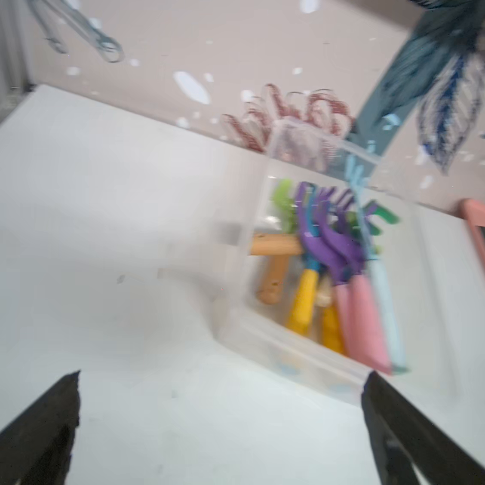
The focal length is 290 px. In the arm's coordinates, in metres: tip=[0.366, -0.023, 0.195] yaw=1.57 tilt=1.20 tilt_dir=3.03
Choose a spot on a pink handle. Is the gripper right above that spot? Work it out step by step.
Pink handle: at (368, 351)
Going straight down, the gripper lands at: (153, 446)
Offset right in the picture ≈ 0.172 m
Offset up in the picture ≈ 0.063 m
Picture right, in the arm's axes = (cos(yaw), sin(yaw)) = (cos(1.57), sin(1.57)) = (0.001, 1.000)
Picture up, in the arm's axes = (-sin(yaw), cos(yaw)) = (-1.000, 0.001)
Move = offset right × picture right + offset up × picture up = 0.172 × (0.001, 1.000) + 0.063 × (-1.000, 0.001) = (-0.063, 0.172) m
New position = tip + move = (0.366, -0.023) + (-0.063, 0.172) = (0.303, 0.149) m
Distance to move = √((-0.063)² + 0.172²) = 0.183 m
Lined up (within 0.02 m)? 0.183 ≥ 0.02, so no
